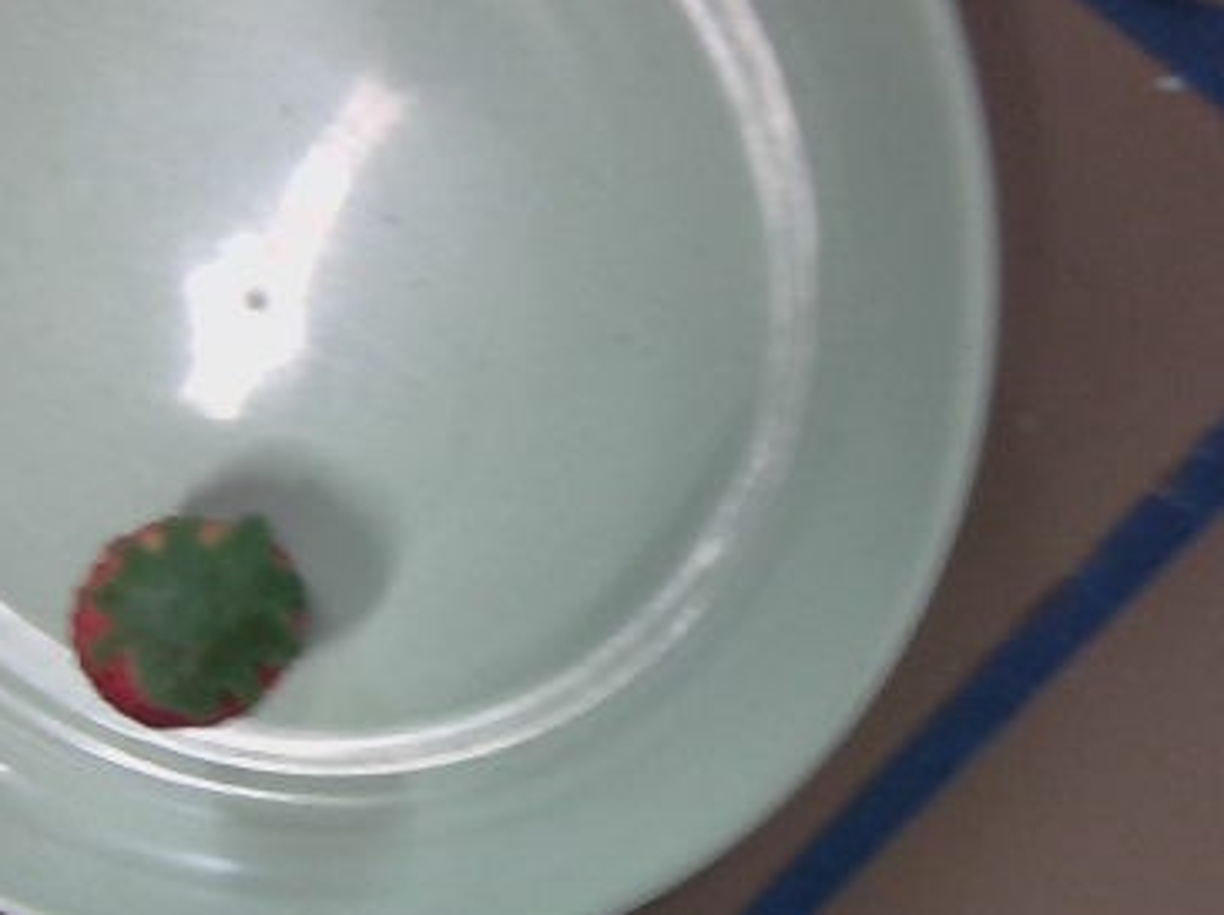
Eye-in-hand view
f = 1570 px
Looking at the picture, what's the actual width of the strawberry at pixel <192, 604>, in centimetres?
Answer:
3.1 centimetres.
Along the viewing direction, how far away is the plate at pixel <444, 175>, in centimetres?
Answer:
20.0 centimetres.
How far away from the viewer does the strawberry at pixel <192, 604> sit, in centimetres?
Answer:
20.8 centimetres.
